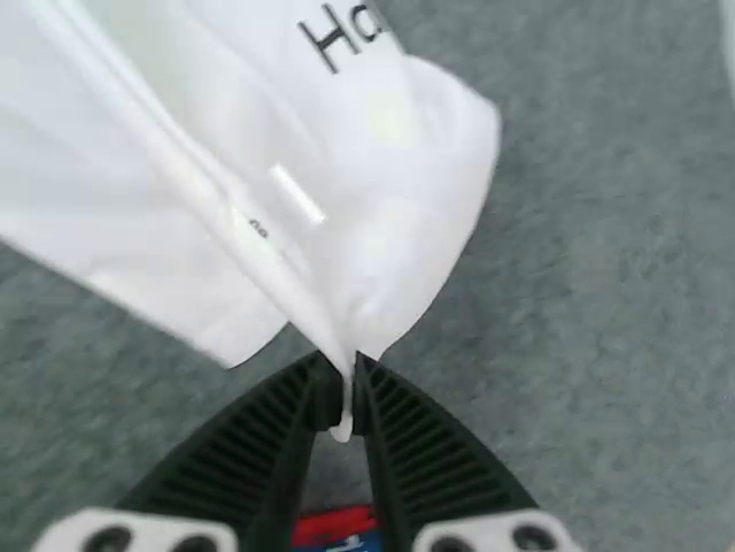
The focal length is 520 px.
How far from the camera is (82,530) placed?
0.069m

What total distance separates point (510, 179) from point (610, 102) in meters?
0.067

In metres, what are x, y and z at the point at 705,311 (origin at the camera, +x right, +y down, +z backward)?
(0.207, 0.022, -0.329)

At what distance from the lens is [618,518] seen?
0.349 metres

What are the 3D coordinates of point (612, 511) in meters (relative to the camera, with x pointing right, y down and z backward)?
(0.155, 0.155, -0.345)

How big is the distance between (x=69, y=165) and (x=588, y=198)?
23.1cm

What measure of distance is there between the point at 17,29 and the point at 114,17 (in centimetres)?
2.7

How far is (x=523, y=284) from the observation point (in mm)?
266

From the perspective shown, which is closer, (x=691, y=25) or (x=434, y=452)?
(x=434, y=452)

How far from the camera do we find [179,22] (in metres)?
0.165

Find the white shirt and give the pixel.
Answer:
[230,173]

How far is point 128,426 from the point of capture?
0.678 feet

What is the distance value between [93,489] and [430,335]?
157 mm

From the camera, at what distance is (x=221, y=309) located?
19.8 centimetres

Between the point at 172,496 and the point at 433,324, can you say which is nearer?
the point at 172,496

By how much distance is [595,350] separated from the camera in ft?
0.982

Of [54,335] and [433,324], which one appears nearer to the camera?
[54,335]

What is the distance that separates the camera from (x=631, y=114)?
0.266 m
